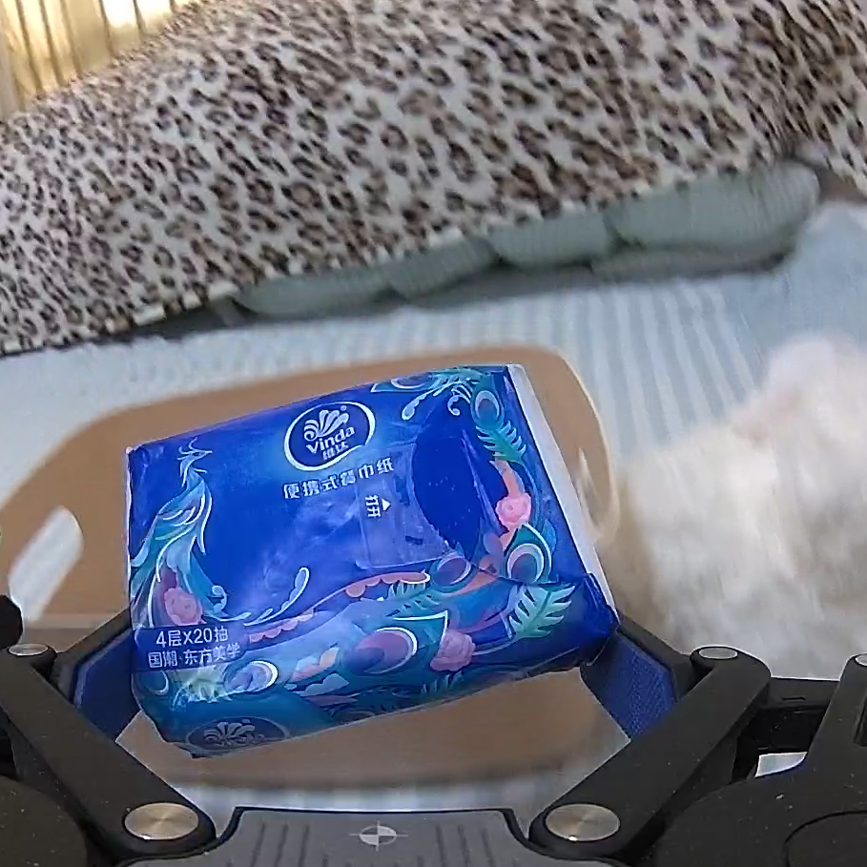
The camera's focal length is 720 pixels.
Input: In this wrist-camera shot, is the white fluffy plush to the right or the left of the blue tissue pack?
Output: right
Input: Is the blue tissue pack narrow enough for a parallel gripper with a 0.04m stroke? (yes/no)
Output: No.
Input: would the white fluffy plush travel farther from the camera or closer to it on its way to the blue tissue pack?
Output: closer
